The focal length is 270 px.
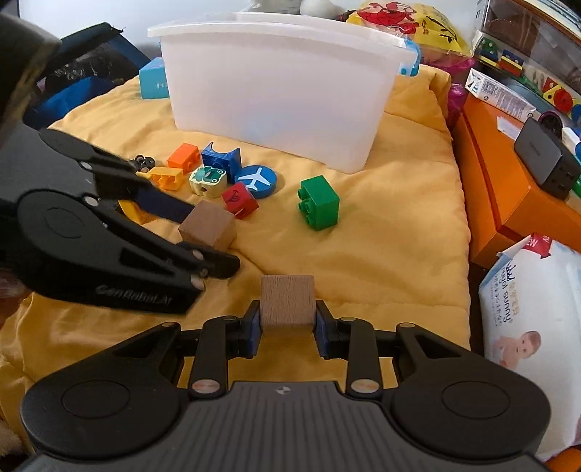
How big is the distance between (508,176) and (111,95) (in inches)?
22.25

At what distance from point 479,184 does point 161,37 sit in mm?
370

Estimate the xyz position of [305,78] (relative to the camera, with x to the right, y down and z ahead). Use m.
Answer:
(0.015, -0.139, 0.196)

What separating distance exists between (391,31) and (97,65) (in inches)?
41.36

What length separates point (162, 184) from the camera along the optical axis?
0.726 ft

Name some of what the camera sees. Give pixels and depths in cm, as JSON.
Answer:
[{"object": "cube", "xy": [208, 225], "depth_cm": 17.2}]

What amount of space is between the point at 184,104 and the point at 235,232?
183 millimetres

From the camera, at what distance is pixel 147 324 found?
15.0 cm

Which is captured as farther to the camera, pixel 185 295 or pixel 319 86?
pixel 319 86

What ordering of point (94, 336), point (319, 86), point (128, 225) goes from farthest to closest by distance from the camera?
point (319, 86)
point (94, 336)
point (128, 225)

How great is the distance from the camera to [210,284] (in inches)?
6.76

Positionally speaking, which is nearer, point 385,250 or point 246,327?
point 246,327

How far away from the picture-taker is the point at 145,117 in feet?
0.97

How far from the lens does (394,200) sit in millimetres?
231

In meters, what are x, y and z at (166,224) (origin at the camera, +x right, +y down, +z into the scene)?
(-0.096, -0.015, 0.200)

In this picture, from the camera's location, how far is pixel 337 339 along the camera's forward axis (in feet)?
0.30

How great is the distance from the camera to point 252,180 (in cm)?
23.0

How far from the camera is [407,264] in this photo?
190 millimetres
